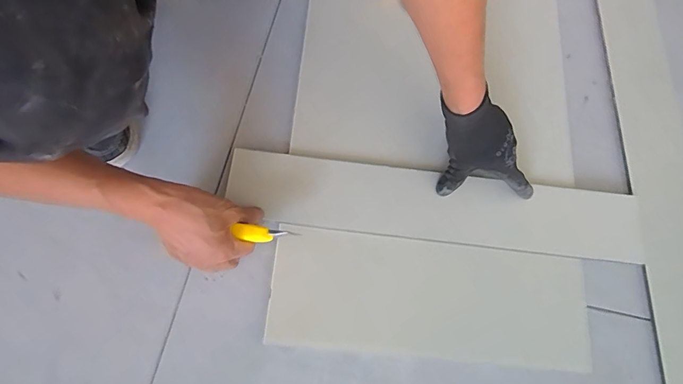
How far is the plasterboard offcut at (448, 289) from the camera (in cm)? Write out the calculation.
Opposite edges: (270, 285), (587, 315)
Actual size ≈ 38.5 cm
Size in pixels = √((587 − 270)² + (315 − 285)²) = 318 px
Focal length ≈ 400 px
Distance = focal length × actual size ÷ size in pixels = 400 × 38.5 ÷ 318 = 48.4 cm
